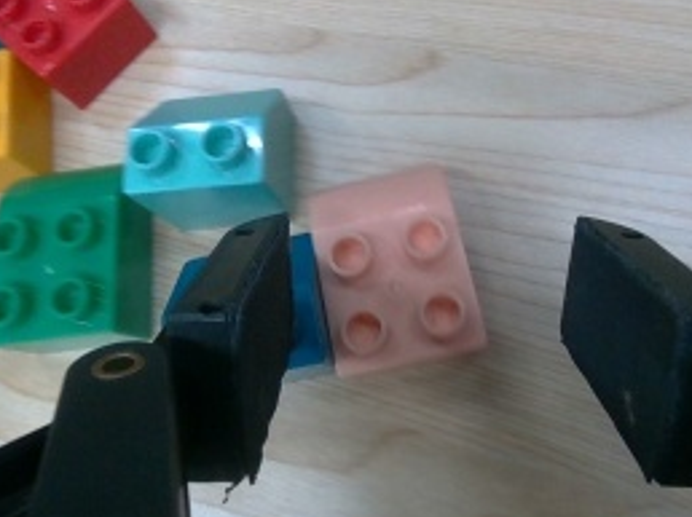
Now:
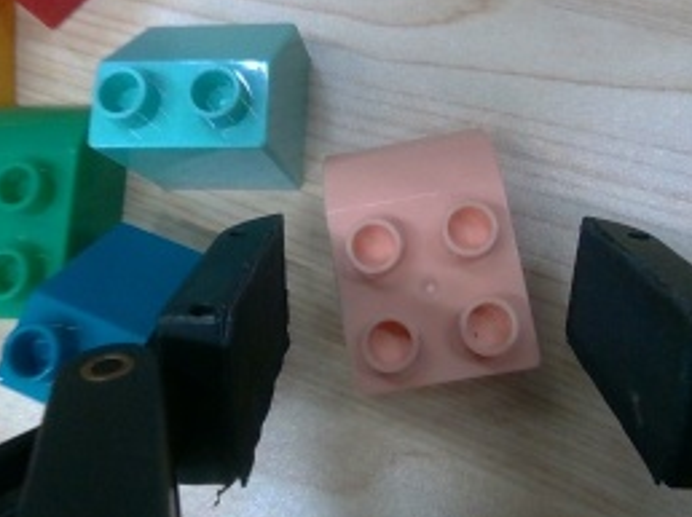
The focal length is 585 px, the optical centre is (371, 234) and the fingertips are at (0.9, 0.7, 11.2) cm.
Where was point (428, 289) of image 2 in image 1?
[394, 287]
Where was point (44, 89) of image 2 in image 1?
[77, 159]
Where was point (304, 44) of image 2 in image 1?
[289, 105]
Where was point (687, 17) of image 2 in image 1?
[595, 59]
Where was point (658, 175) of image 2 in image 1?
[585, 185]
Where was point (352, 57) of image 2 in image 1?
[329, 113]
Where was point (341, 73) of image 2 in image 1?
[321, 126]
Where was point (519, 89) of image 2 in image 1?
[465, 127]
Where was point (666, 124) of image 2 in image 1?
[588, 144]
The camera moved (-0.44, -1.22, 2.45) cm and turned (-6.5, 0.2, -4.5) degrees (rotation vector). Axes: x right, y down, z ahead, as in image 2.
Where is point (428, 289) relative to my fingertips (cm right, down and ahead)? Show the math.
Match in image 1: (394, 287)
Lens distortion: small
With the camera's turn undone = (394, 287) rotated by (6.5, -0.2, 4.5) degrees = (390, 222)
Shift in y = 222 − 289 = -67 px
Pixels from centre = 222 − 234 = -12 px
Depth = (focal length × move down − pixels from centre × move ahead) / shift = (585 × (-1.22) − (-12) × 2.45) / (-67) = (-713.7 − (-29.4)) / (-67) = -684.3 / (-67) = 10.2 cm
Right of the camera = (x − centre x) × depth / focal length = (428 − 371) × 10.2 / 585 = 1.0 cm
Down from the camera = (y − centre y) × depth / focal length = (289 − 234) × 10.2 / 585 = 1.0 cm
Offset = (right, down, depth) − fingertips = (1.0, 1.0, 10.2) − (0.9, 0.7, 11.2) = (0.1, 0.3, -1.0) cm
Is that point where the fingertips would close? yes
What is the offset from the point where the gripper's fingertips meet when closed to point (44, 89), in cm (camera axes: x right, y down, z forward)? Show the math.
Match in image 1: (77, 159)
Lens distortion: small
With the camera's turn undone = (77, 159) rotated by (6.5, -0.2, 4.5) degrees = (77, 66)
Shift in x = 77 − 44 = 33 px
Pixels from centre = 77 − 371 = -294 px
Depth = (focal length × move right − pixels from centre × move ahead) / shift = (585 × (-0.44) − (-294) × 2.45) / 33 = (-257.4 − (-720.3)) / 33 = 462.9 / 33 = 14.0 cm
Right of the camera = (x − centre x) × depth / focal length = (44 − 371) × 14.0 / 585 = -7.8 cm
Down from the camera = (y − centre y) × depth / focal length = (89 − 234) × 14.0 / 585 = -3.5 cm
Offset = (right, down, depth) − fingertips = (-7.8, -3.5, 14.0) − (0.9, 0.7, 11.2) = (-8.7, -4.2, 2.8) cm
Is that point where the fingertips would close? no
